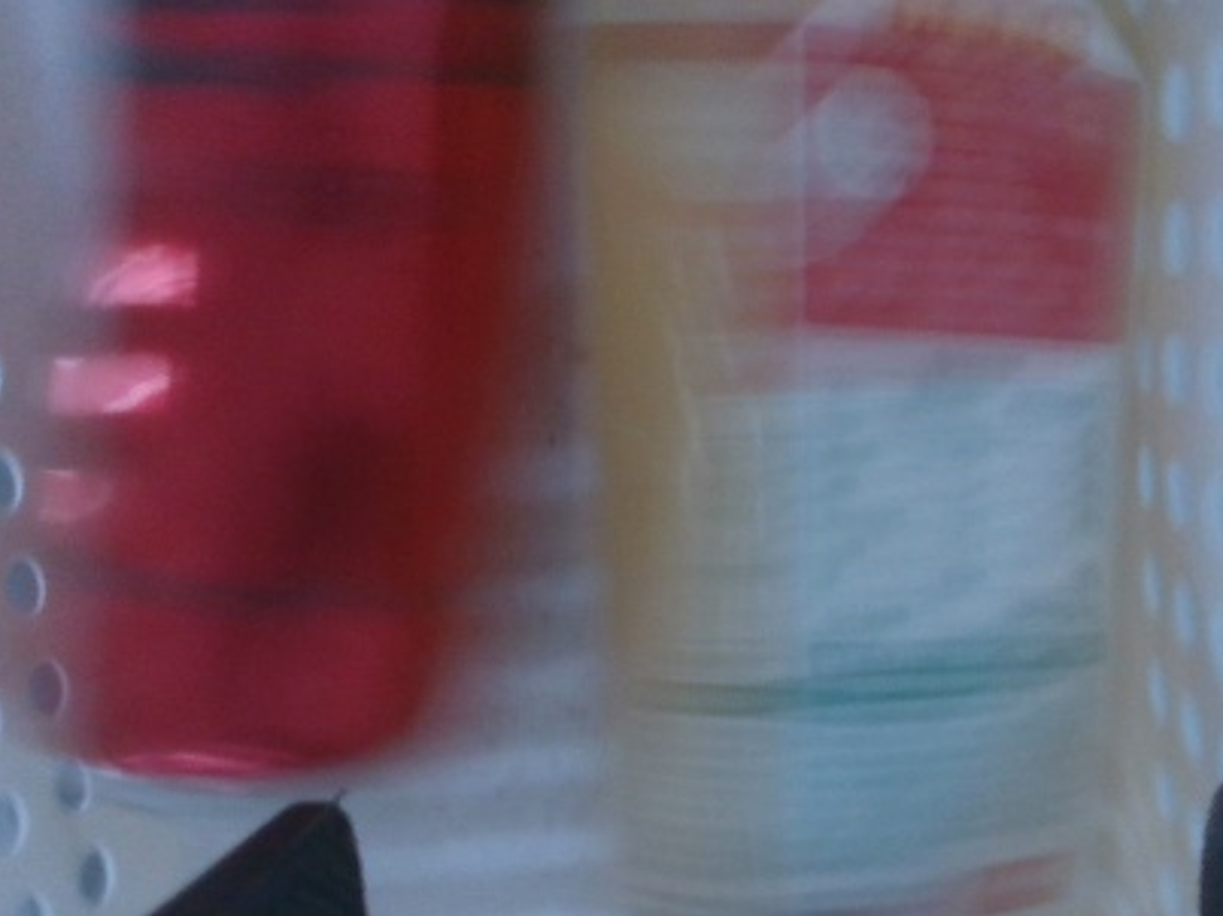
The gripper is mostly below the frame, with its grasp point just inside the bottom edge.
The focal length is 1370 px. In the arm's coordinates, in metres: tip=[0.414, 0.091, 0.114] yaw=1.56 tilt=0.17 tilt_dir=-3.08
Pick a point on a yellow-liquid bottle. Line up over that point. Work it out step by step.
Yellow-liquid bottle: at (872, 517)
Going straight down, the gripper lands at: (771, 663)
Error right in the image ~ 0.015 m
Error up in the image ~ 0.020 m
Image right, in the arm's axes = (cos(yaw), sin(yaw)) = (cos(1.56), sin(1.56)) = (0.011, 1.000)
Image up, in the arm's axes = (-sin(yaw), cos(yaw)) = (-1.000, 0.011)
Move = error right * image right + error up * image up = 0.015 * (0.011, 1.000) + 0.020 * (-1.000, 0.011) = (-0.020, 0.015) m
Target = tip + move = (0.414, 0.091) + (-0.020, 0.015) = (0.394, 0.106) m
Distance to move = sqrt((-0.020)**2 + 0.015**2) = 0.025 m
Lined up before the move (within 0.02 m)? 0.025 >= 0.02, so no
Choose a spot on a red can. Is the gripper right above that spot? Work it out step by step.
Red can: at (262, 392)
Going straight down, the gripper lands at: (771, 663)
Error right in the image ~ -0.066 m
Error up in the image ~ 0.040 m
Image right, in the arm's axes = (cos(yaw), sin(yaw)) = (cos(1.56), sin(1.56)) = (0.011, 1.000)
Image up, in the arm's axes = (-sin(yaw), cos(yaw)) = (-1.000, 0.011)
Move = error right * image right + error up * image up = -0.066 * (0.011, 1.000) + 0.040 * (-1.000, 0.011) = (-0.041, -0.066) m
Target = tip + move = (0.414, 0.091) + (-0.041, -0.066) = (0.373, 0.025) m
Distance to move = sqrt((-0.041)**2 + (-0.066)**2) = 0.078 m
Lined up (within 0.02 m)? 0.078 >= 0.02, so no
